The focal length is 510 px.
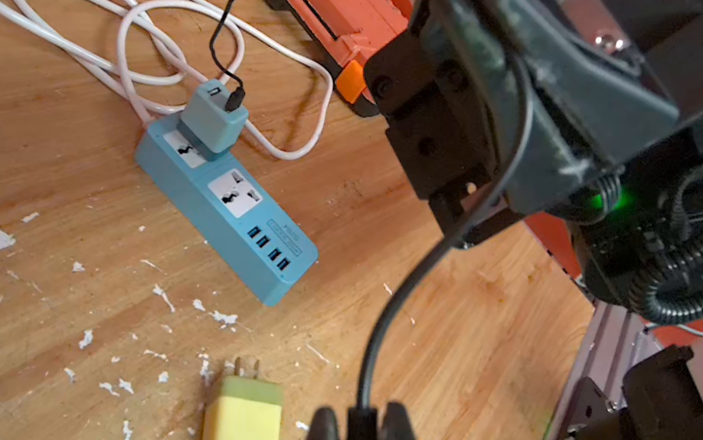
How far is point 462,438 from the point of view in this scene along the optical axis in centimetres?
44.0

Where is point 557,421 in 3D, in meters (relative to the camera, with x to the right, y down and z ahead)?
(0.196, 0.174, 0.518)

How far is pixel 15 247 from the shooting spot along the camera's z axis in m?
0.32

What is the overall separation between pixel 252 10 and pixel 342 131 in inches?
7.46

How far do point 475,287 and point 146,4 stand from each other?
1.403 feet

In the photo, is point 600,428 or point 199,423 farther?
point 600,428

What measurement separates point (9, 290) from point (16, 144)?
0.10m

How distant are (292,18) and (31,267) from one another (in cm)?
45.2

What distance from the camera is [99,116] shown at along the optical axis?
1.329 feet

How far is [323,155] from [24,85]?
10.67 inches

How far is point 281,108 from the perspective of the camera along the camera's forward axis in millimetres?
543

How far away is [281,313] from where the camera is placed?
0.41m

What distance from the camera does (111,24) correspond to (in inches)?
18.21

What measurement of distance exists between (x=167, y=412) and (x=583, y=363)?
1.499 feet

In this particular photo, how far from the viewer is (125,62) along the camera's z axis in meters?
0.43

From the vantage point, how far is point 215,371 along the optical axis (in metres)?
0.35

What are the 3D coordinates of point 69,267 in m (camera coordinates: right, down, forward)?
(-0.177, 0.026, 0.334)

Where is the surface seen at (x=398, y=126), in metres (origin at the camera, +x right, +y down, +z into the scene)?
(0.018, -0.033, 0.189)

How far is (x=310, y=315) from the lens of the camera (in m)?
0.42
